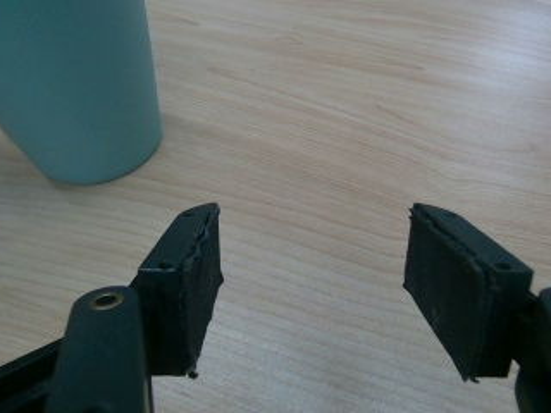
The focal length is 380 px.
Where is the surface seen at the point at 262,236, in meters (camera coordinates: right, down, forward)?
(-0.006, 0.014, 0.177)

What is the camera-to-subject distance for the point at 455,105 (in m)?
0.242

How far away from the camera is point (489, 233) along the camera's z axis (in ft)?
0.598

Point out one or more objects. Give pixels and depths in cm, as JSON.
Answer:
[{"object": "light wooden counter", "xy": [400, 112], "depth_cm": 23.6}]

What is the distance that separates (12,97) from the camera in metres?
0.144

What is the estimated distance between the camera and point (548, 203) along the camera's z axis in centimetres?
19.5

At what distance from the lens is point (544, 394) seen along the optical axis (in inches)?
2.42

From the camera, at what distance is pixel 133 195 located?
0.623ft

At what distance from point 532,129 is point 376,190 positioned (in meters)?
0.120

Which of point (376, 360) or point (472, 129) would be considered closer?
point (376, 360)

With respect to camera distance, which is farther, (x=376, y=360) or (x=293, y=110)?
(x=293, y=110)

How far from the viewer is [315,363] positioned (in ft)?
0.469

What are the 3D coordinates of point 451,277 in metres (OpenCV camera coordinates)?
(0.038, 0.015, 0.080)

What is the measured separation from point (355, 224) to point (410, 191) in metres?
0.039

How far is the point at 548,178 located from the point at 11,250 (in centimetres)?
27.6

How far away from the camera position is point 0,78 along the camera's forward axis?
0.136 metres

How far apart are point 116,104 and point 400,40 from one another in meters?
0.227

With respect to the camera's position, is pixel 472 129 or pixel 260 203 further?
pixel 472 129
